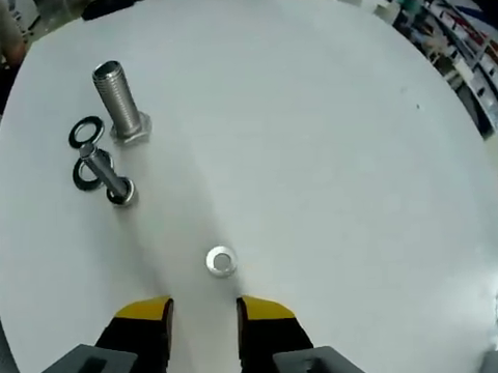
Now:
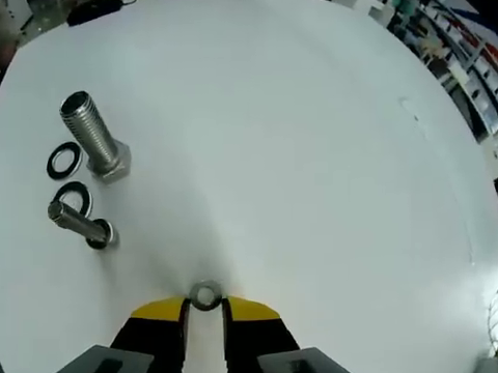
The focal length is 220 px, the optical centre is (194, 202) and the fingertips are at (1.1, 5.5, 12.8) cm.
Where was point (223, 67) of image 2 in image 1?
[234, 56]
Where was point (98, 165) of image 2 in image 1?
[120, 131]
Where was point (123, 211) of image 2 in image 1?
[143, 173]
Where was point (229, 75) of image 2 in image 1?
[239, 62]
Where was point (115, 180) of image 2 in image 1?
[136, 146]
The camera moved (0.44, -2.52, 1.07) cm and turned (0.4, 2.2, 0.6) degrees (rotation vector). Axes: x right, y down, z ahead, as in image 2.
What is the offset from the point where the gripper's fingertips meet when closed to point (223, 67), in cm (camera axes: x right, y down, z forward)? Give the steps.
Match in image 1: (234, 56)
Lens distortion: too large to triangulate
Depth by eye ≈ 19.1 cm
Right of the camera ≈ 2.9 cm
Down from the camera ≈ -13.6 cm
From the fingertips = (right, down, depth) - fingertips = (2.9, -13.6, 19.1) - (1.1, 5.5, 12.8) = (1.8, -19.1, 6.3) cm
Between the fingers? no
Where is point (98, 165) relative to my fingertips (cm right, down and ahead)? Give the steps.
Match in image 1: (120, 131)
Lens distortion: too large to triangulate
Depth by eye ≈ 13.4 cm
Right of the camera ≈ -6.4 cm
Down from the camera ≈ -2.5 cm
From the fingertips = (right, down, depth) - fingertips = (-6.4, -2.5, 13.4) - (1.1, 5.5, 12.8) = (-7.5, -8.0, 0.6) cm
Between the fingers? no
